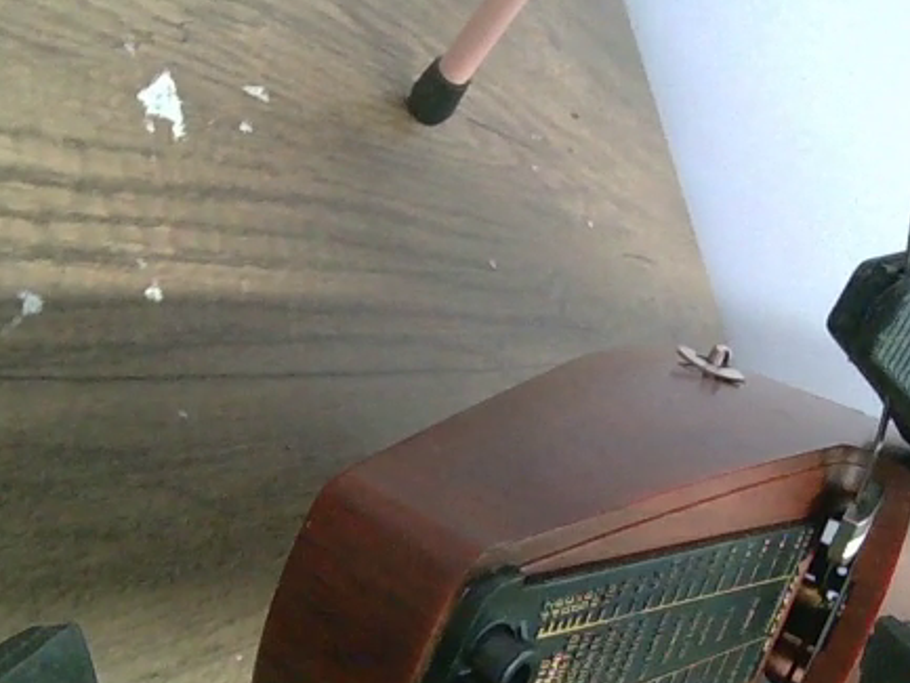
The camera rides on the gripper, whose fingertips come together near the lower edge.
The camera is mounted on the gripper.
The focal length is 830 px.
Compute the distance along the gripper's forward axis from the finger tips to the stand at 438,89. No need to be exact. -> Around 0.27 metres
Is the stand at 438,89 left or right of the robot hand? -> Left
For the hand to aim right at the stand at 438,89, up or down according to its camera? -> Up
